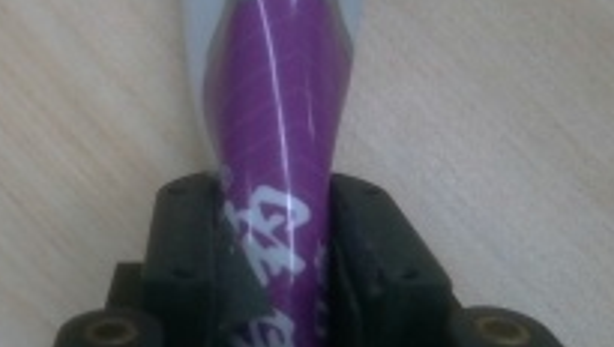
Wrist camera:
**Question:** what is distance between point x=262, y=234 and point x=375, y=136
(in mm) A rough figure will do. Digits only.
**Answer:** 54

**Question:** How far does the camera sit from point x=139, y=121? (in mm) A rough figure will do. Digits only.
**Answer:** 121

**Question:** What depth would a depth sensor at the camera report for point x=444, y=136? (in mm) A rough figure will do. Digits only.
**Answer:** 130

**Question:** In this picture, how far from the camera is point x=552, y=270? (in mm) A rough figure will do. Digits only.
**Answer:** 131

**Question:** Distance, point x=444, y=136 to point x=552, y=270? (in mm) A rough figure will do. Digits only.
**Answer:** 33

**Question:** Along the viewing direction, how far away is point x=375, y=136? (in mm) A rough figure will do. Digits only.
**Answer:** 128

